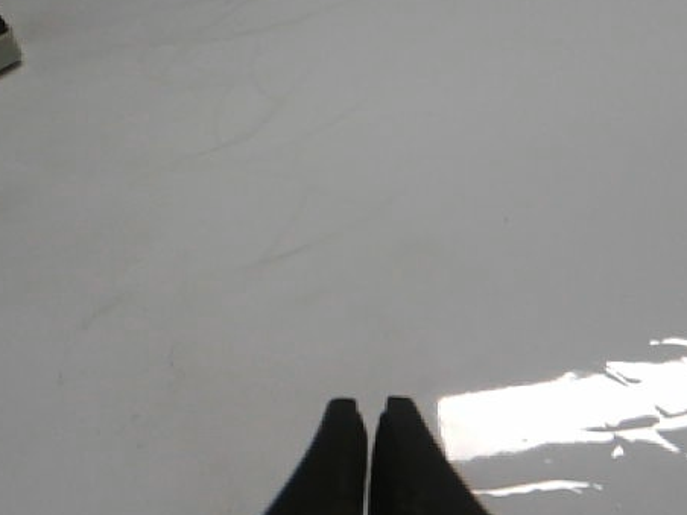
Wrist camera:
Estimate, in the real 3D scene, the distance from the spot at pixel [224, 155] to the spot at pixel [557, 505].
Options: 13.0 cm | 22.6 cm
22.6 cm
Estimate, in the real 3D scene, the distance from the spot at pixel [582, 274] to the spot at pixel [541, 497].
Options: 9.6 cm | 19.4 cm | 4.7 cm
9.6 cm
Estimate, in the real 3D scene, the distance from the spot at pixel [266, 421] to the spot at pixel [55, 433].
Options: 5.4 cm | 8.1 cm | 3.6 cm | 2.4 cm
8.1 cm
Depth to the spot at pixel [84, 341], please.
Options: 20.2 cm | 31.6 cm
31.6 cm
